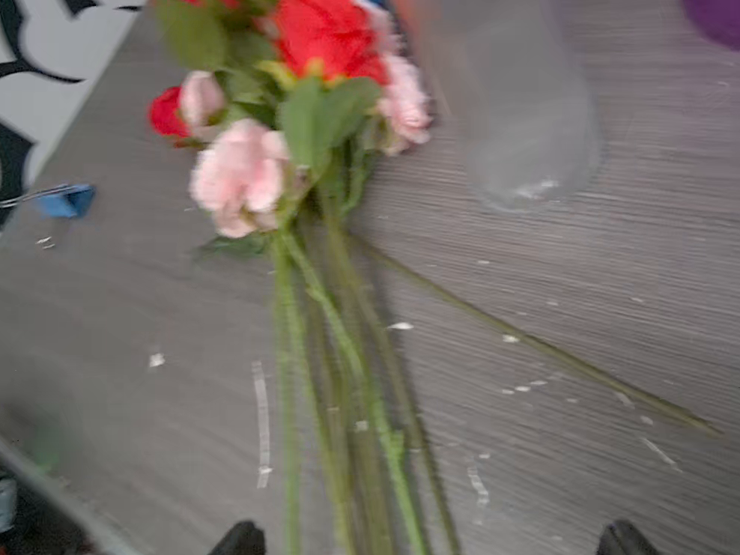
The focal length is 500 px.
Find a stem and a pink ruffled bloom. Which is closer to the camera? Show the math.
Stem: at (503, 326), depth: about 29.1 cm
Pink ruffled bloom: at (204, 101), depth: about 39.0 cm
Depths: 29.1 < 39.0
Closer to the camera: stem
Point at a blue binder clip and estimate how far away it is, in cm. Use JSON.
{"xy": [64, 201], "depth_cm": 50.3}
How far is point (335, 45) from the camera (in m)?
0.312
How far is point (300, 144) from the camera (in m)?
0.312
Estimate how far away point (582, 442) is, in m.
0.254
